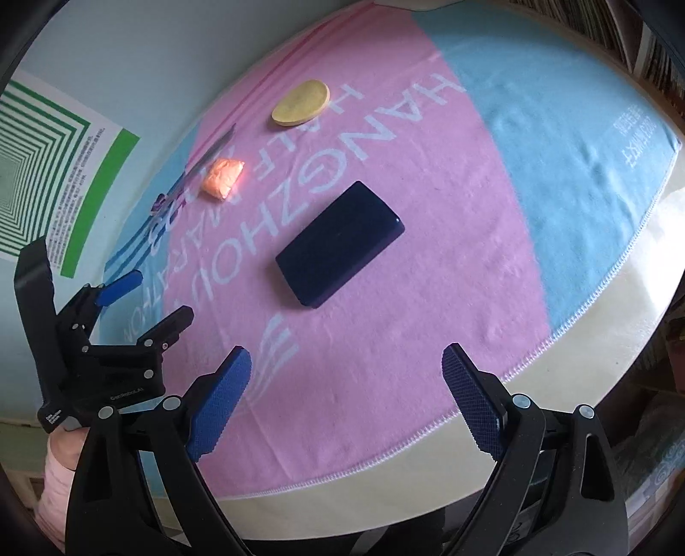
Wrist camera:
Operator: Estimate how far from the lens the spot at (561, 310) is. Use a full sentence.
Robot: The spot at (561, 310) lies at roughly 13.1 centimetres from the camera.
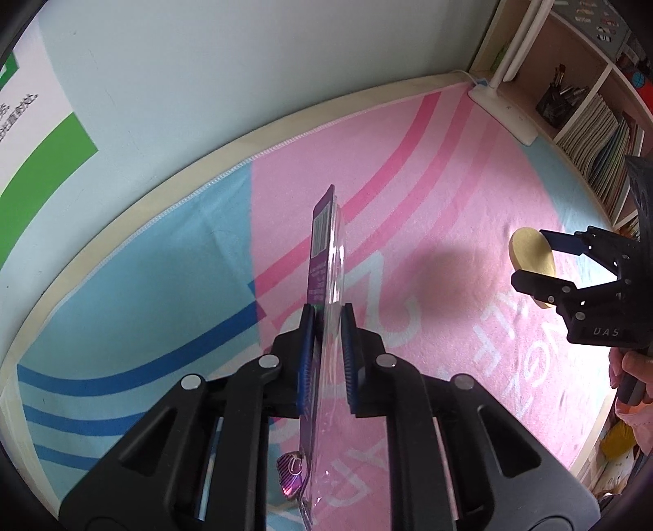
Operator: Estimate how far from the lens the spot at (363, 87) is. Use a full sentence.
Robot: The spot at (363, 87) lies at roughly 28.7 centimetres from the camera.
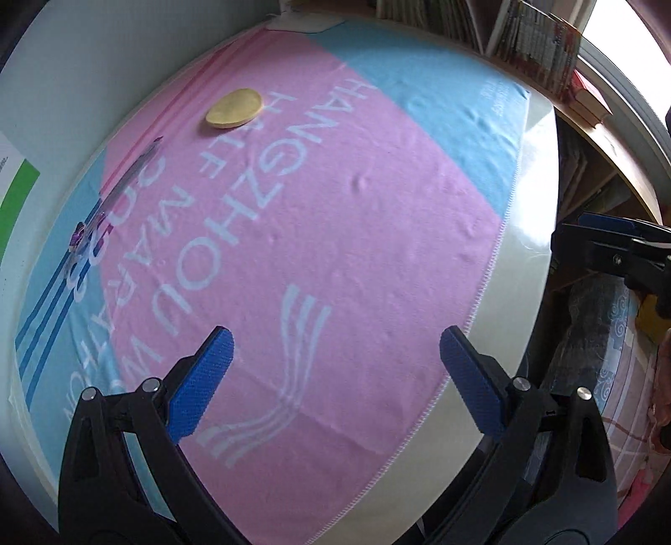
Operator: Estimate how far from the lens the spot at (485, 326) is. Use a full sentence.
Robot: The spot at (485, 326) lies at roughly 18.7 centimetres from the camera.
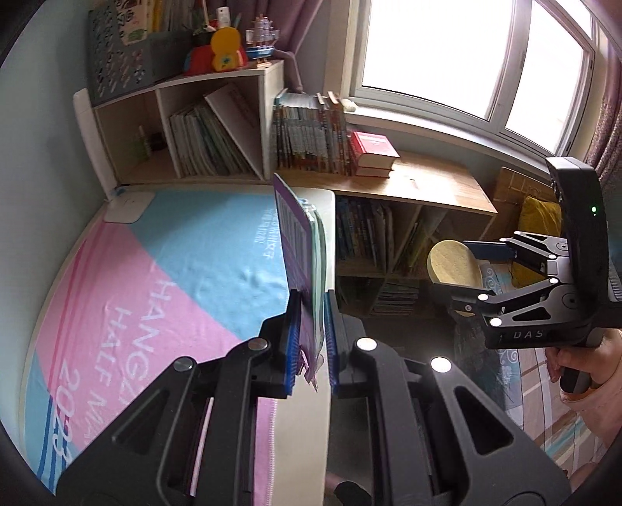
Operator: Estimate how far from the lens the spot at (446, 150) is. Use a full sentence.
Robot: The spot at (446, 150) lies at roughly 78.0 centimetres from the camera.
